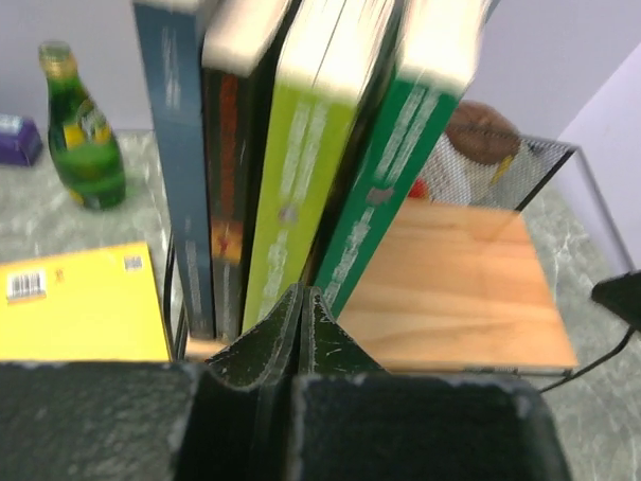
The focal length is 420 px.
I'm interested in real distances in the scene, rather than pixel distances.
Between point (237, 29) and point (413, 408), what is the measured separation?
111mm

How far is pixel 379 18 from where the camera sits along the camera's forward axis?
0.431 feet

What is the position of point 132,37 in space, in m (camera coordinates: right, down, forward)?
(-0.220, -0.238, 0.486)

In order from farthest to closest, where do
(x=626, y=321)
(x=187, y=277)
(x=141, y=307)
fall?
(x=141, y=307)
(x=626, y=321)
(x=187, y=277)

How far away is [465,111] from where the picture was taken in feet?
1.92

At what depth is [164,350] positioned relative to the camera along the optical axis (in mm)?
401

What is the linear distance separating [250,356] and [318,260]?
4.92 inches

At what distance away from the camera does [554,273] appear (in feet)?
1.95

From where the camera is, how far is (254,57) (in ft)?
0.36

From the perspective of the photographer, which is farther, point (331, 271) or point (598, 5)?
point (598, 5)

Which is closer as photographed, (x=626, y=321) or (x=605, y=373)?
(x=626, y=321)

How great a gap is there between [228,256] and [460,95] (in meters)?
0.11

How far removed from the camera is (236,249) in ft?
0.58

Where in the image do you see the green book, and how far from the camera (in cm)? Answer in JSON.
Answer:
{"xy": [392, 170], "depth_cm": 15.4}

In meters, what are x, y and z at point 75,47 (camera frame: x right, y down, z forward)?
(-0.283, -0.224, 0.479)

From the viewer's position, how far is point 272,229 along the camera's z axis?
16.2 cm

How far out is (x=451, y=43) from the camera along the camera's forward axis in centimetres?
13.0

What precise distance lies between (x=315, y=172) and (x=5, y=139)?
50.7cm
